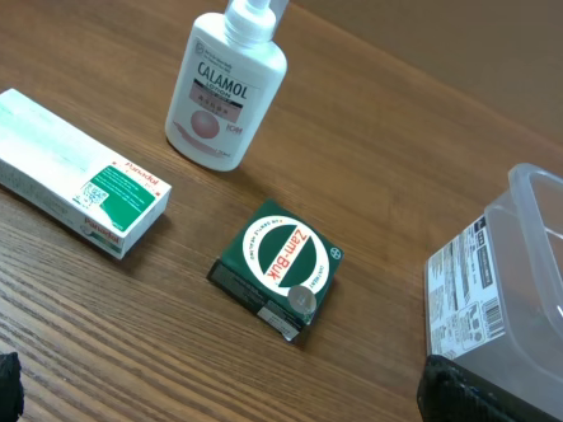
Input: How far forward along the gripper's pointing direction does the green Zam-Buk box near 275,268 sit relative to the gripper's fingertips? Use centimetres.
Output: 13.5 cm
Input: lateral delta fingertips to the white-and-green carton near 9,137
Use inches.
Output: 4.8 in to the left
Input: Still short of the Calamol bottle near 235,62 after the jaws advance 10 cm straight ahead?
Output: Yes
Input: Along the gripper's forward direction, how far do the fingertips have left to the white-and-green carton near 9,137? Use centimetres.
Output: 16.0 cm
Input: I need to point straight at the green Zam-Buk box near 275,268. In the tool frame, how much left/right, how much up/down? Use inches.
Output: 1.2 in to the right, then 2.1 in down
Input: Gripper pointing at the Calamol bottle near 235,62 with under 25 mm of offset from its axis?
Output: No
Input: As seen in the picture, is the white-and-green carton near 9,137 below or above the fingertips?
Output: Above
